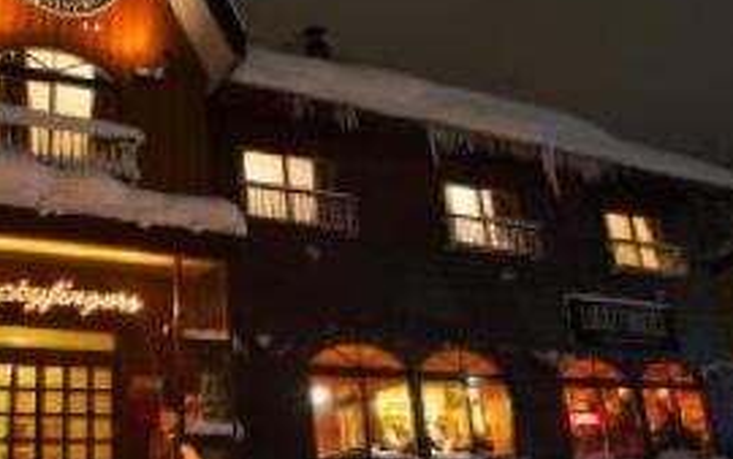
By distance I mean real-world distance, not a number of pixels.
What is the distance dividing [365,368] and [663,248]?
841 cm

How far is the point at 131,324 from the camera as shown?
1219cm

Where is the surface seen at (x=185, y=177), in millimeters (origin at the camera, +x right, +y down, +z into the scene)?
(-2860, -816, 13116)

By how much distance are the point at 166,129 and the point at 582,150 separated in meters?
8.68

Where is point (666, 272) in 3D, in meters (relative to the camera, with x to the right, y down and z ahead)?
(6.11, 0.92, 19.34)

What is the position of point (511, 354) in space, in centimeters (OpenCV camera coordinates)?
(250, 226, 1608)

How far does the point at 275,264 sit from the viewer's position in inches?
548

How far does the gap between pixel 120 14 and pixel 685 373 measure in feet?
43.0

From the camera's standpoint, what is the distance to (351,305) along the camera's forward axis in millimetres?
14460

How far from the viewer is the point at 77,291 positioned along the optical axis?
1075cm

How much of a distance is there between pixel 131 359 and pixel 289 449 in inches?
108

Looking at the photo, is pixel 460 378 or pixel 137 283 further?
pixel 460 378

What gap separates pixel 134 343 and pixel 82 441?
1.60 meters

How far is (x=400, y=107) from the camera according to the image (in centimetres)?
1571

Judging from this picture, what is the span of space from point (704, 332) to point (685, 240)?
2116 millimetres

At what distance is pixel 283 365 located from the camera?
13330 millimetres

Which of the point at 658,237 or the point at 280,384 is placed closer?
the point at 280,384

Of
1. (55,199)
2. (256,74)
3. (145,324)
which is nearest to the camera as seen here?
(55,199)

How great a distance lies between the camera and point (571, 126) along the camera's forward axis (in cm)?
1960

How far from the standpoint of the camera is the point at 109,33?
13.3 meters

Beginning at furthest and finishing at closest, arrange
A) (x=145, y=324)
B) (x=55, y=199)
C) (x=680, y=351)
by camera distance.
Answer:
1. (x=680, y=351)
2. (x=145, y=324)
3. (x=55, y=199)

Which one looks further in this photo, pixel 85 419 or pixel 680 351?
pixel 680 351

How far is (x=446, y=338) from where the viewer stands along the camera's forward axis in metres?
15.4
